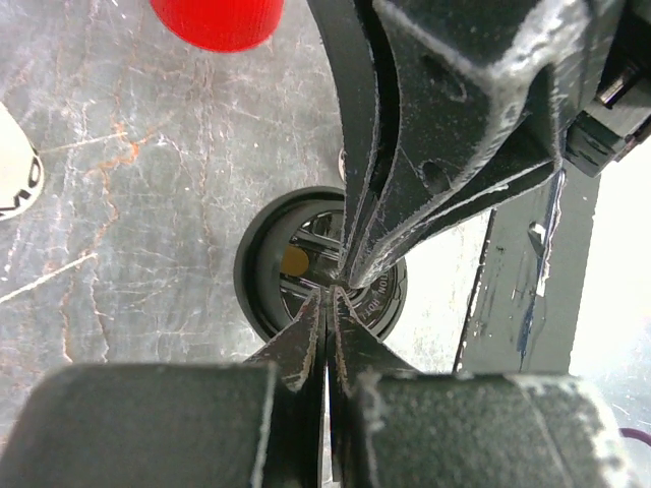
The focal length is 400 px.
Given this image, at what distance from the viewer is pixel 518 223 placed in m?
0.377

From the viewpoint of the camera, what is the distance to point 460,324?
0.346 metres

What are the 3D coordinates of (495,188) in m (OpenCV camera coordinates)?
(0.051, -0.018, 0.124)

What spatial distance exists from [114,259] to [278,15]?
8.98 inches

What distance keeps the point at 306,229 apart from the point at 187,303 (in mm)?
137

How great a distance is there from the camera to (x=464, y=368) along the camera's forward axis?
0.340 m

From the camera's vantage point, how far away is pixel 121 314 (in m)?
0.269

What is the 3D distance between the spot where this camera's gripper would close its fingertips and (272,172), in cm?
18.7

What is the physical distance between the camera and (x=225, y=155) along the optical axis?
30.4 centimetres

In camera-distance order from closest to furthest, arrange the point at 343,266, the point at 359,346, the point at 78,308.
1. the point at 359,346
2. the point at 343,266
3. the point at 78,308

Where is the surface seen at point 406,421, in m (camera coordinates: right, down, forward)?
(0.006, 0.014, 0.031)

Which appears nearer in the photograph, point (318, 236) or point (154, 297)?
point (318, 236)

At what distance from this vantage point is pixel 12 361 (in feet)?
0.811

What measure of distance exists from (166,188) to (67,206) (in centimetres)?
6.4

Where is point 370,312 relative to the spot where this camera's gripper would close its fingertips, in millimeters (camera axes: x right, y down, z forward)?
(21, 14, 46)

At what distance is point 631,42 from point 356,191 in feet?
0.221

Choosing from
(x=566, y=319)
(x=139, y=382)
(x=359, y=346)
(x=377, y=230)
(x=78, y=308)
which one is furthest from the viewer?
(x=566, y=319)

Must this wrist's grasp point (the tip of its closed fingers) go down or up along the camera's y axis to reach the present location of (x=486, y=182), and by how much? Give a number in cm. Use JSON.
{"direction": "up", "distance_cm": 3.6}

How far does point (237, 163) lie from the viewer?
12.06 inches

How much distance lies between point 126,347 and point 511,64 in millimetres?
288

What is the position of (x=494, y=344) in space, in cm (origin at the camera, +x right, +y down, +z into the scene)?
(14.5, 8.8, 35.1)

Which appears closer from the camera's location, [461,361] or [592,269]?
[461,361]

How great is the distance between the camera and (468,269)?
0.355m

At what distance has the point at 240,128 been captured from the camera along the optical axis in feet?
1.019

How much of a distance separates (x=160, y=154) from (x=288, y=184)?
0.097 m

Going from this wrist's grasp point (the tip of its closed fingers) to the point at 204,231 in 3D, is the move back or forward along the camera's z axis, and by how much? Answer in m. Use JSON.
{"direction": "forward", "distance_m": 0.143}

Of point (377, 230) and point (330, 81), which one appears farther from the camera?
point (330, 81)
